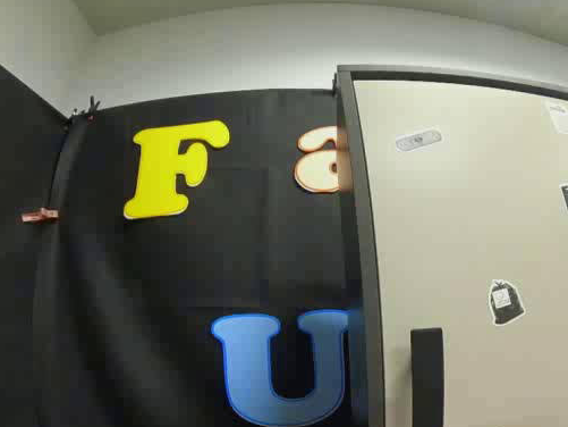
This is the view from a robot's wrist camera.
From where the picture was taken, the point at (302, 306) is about 31.4 inches away.
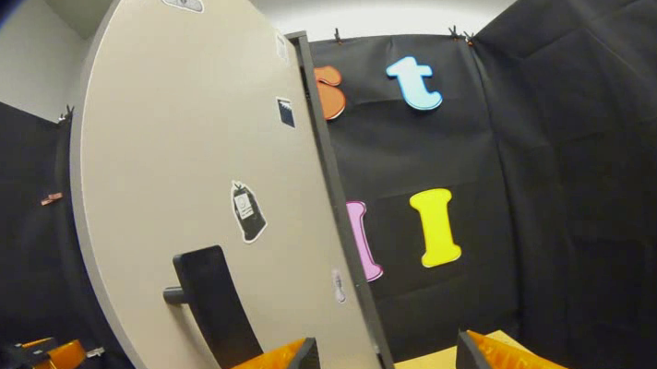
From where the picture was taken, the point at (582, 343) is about 19.1 inches away.
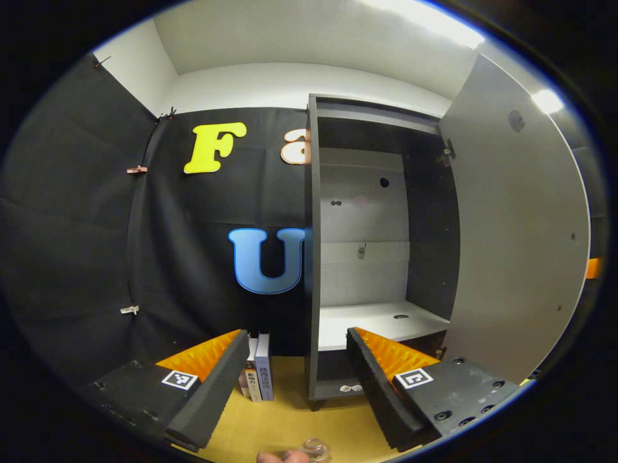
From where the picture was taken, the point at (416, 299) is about 23.6 inches away.
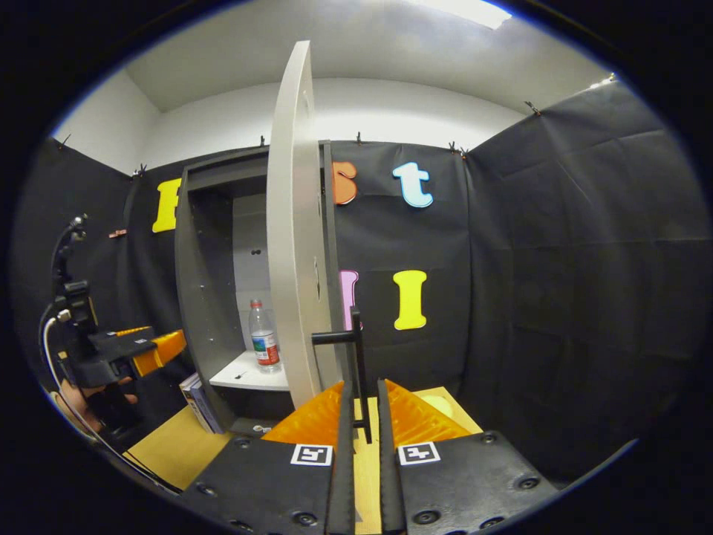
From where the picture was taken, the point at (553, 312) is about 20.4 inches away.
